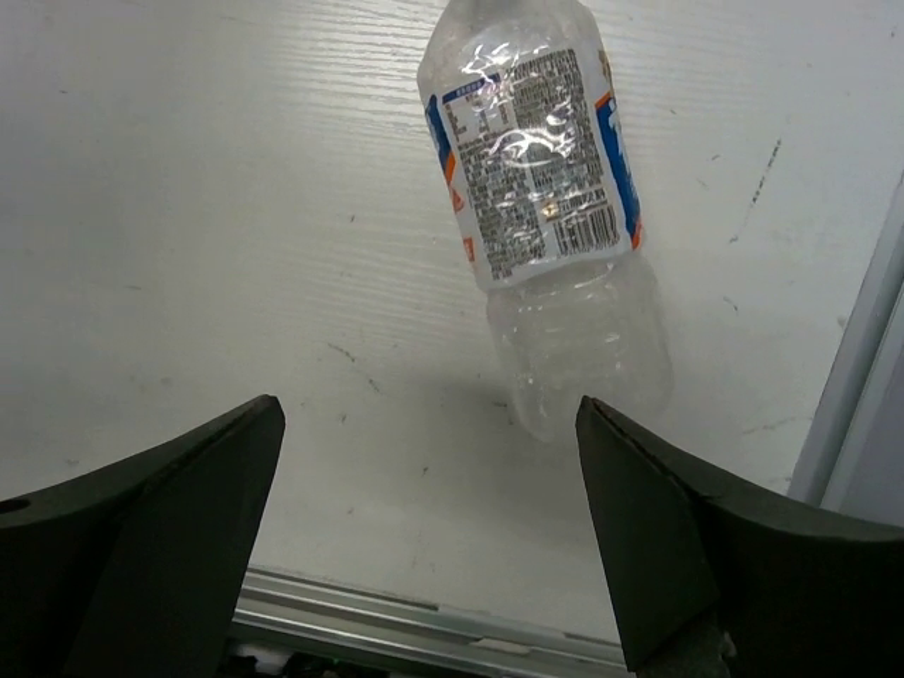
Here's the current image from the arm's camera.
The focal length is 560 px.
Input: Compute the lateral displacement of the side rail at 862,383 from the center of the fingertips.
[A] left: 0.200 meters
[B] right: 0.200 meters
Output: [B]
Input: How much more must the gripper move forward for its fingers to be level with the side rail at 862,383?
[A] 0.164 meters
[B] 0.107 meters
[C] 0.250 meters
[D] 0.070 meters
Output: [D]
